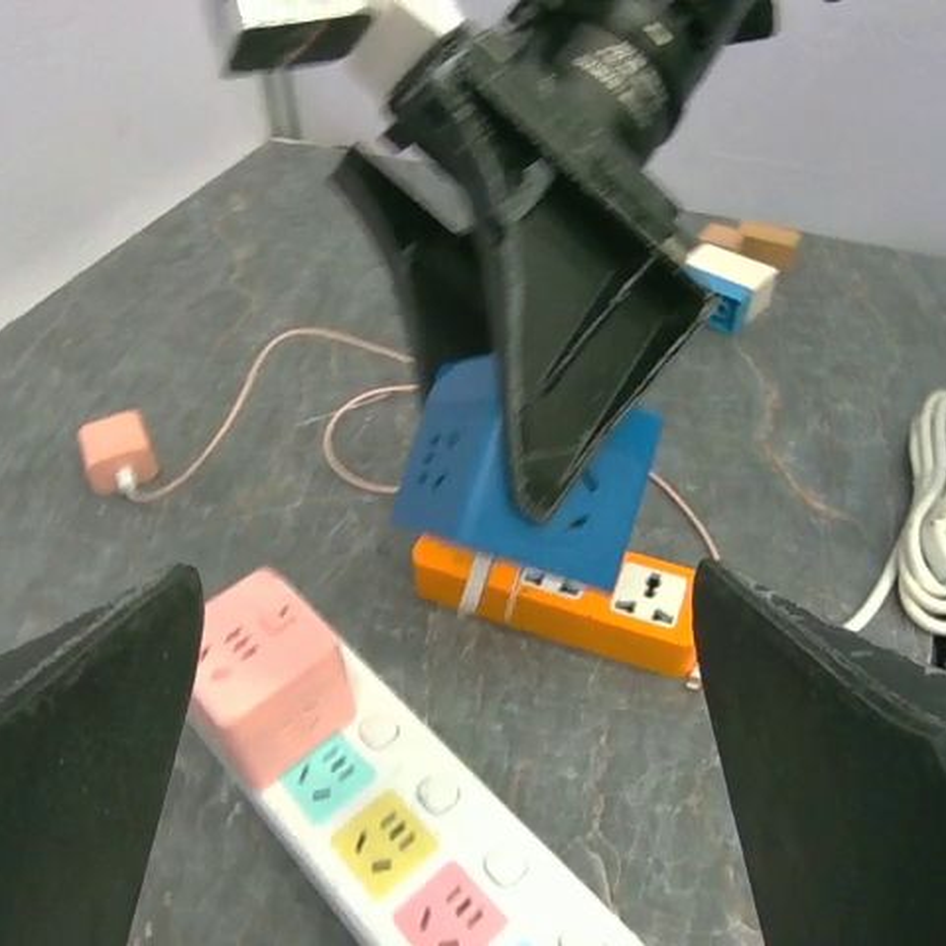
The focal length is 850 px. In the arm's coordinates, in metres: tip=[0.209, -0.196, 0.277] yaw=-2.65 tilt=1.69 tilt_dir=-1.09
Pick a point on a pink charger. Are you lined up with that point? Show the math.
Pink charger: at (270, 690)
Going straight down, the gripper lands: below the image
Gap right in the image ≈ -0.081 m
Gap up in the image ≈ 0.094 m
Image right, in the arm's axes = (cos(yaw), sin(yaw)) = (cos(-2.65), sin(-2.65)) = (-0.882, -0.472)
Image up, in the arm's axes = (-sin(yaw), cos(yaw)) = (0.472, -0.882)
Move = gap right × image right + gap up × image up = -0.081 × (-0.882, -0.472) + 0.094 × (0.472, -0.882) = (0.116, -0.045) m
New position = tip + move = (0.209, -0.196) + (0.116, -0.045) = (0.325, -0.241) m
Distance to move = √(0.116² + (-0.045)²) = 0.124 m
Lined up (within 0.02 m)? 0.124 ≥ 0.02, so no
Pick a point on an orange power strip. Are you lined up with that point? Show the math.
Orange power strip: at (629, 625)
Going straight down, the gripper lands: below the image
Gap right in the image ≈ 0.078 m
Gap up in the image ≈ 0.162 m
Image right, in the arm's axes = (cos(yaw), sin(yaw)) = (cos(-2.65), sin(-2.65)) = (-0.882, -0.472)
Image up, in the arm's axes = (-sin(yaw), cos(yaw)) = (0.472, -0.882)
Move = gap right × image right + gap up × image up = 0.078 × (-0.882, -0.472) + 0.162 × (0.472, -0.882) = (0.008, -0.180) m
New position = tip + move = (0.209, -0.196) + (0.008, -0.180) = (0.217, -0.376) m
Distance to move = √(0.008² + (-0.180)²) = 0.180 m
Lined up (within 0.02 m)? 0.180 ≥ 0.02, so no
